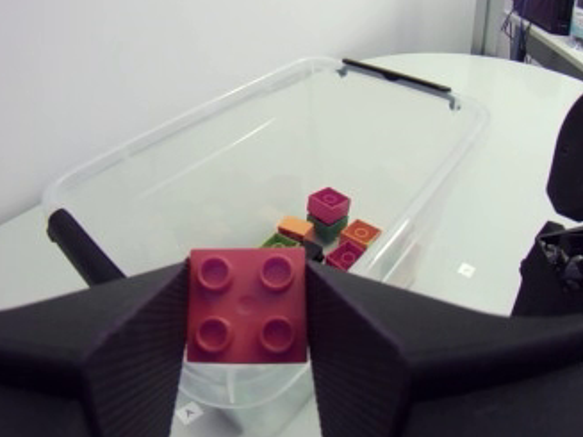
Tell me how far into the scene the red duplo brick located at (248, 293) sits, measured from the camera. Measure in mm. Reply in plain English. The distance from the camera to the red duplo brick located at (248, 293) is 102mm.
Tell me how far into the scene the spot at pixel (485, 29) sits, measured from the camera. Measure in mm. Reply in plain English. The distance from the camera to the spot at pixel (485, 29) is 836mm.
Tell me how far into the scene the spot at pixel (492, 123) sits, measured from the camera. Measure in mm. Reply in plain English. The distance from the camera to the spot at pixel (492, 123) is 612mm.
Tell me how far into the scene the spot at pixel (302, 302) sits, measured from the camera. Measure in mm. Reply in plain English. The distance from the camera to the spot at pixel (302, 302) is 103mm.
